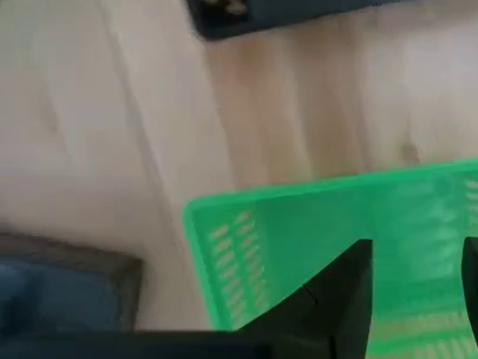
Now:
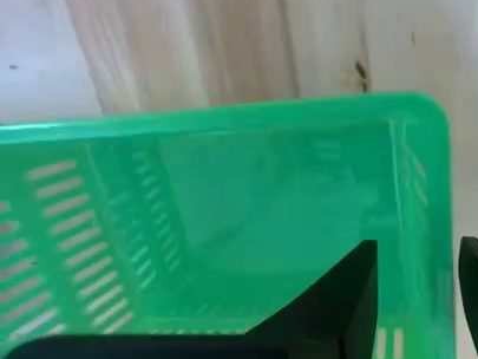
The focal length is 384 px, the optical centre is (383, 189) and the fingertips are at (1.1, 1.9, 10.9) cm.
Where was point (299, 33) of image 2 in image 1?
[370, 129]
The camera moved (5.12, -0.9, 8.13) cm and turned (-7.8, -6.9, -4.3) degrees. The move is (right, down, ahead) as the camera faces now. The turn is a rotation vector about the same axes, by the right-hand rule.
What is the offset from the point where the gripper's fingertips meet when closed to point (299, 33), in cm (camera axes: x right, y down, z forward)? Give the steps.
Match in image 1: (370, 129)
Lens distortion: small
With the camera's turn undone = (370, 129) rotated by (7.8, 6.9, 4.3) degrees = (423, 74)
Shift in x = 423 − 299 = 124 px
Pixels from centre = 423 − 383 = 40 px
Depth = (focal length × move right − pixels from centre × move ahead) / shift = (384 × 5.12 − 40 × 8.13) / 124 = (1966.08 − 325.2) / 124 = 1640.88 / 124 = 13.2 cm
Right of the camera = (x − centre x) × depth / focal length = (299 − 383) × 13.2 / 384 = -2.9 cm
Down from the camera = (y − centre y) × depth / focal length = (33 − 189) × 13.2 / 384 = -5.4 cm
From the fingertips = (right, down, depth) − fingertips = (-2.9, -5.4, 13.2) − (1.1, 1.9, 10.9) = (-4.0, -7.3, 2.3) cm
Would the fingertips close on that exact spot? no
